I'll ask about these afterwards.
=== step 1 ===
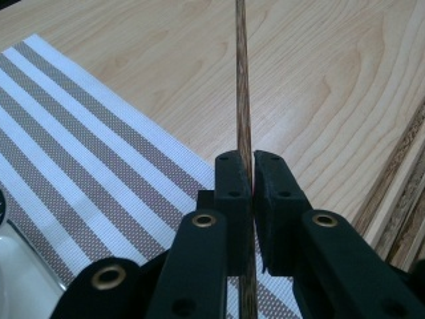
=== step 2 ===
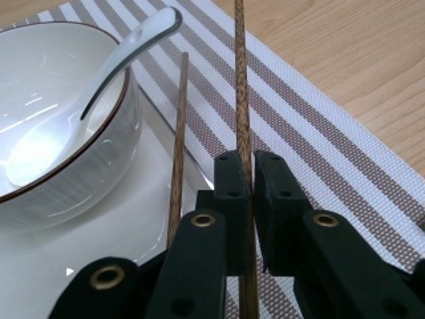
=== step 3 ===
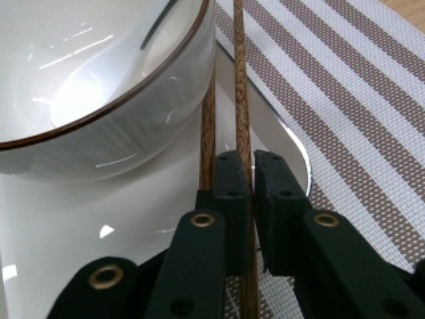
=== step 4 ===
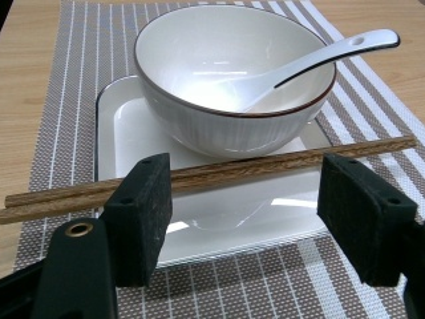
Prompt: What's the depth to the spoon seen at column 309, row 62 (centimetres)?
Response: 17cm

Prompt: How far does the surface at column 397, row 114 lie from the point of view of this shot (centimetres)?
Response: 25cm

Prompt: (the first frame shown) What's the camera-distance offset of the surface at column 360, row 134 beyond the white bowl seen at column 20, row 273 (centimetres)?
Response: 4cm

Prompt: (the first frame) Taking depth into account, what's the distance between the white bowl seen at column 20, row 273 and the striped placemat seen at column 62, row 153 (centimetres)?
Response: 8cm

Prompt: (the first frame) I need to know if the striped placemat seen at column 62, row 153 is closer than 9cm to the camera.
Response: no

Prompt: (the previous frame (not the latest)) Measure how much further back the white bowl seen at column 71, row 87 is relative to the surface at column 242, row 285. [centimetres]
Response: 7cm

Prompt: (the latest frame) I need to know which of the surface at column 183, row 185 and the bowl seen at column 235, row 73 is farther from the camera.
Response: the bowl seen at column 235, row 73

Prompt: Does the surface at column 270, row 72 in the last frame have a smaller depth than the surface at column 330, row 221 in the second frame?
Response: no

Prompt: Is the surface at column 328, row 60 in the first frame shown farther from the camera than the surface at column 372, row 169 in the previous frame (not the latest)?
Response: yes

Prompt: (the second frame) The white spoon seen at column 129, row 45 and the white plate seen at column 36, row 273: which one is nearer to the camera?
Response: the white spoon

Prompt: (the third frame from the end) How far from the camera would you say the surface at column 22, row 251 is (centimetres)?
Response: 16cm

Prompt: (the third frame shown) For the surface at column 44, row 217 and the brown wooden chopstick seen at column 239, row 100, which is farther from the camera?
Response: the surface at column 44, row 217

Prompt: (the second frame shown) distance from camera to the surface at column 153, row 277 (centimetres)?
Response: 6cm

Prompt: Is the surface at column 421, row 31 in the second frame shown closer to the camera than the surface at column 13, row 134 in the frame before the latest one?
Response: no

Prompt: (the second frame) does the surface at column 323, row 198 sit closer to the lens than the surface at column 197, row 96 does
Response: yes

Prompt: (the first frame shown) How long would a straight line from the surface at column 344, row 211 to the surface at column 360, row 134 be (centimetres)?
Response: 6cm

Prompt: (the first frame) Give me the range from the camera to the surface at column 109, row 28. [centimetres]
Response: 29cm

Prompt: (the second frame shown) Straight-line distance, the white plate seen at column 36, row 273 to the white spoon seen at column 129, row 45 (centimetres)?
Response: 13cm

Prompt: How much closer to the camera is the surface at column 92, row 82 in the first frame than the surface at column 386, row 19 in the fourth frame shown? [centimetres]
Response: 11cm

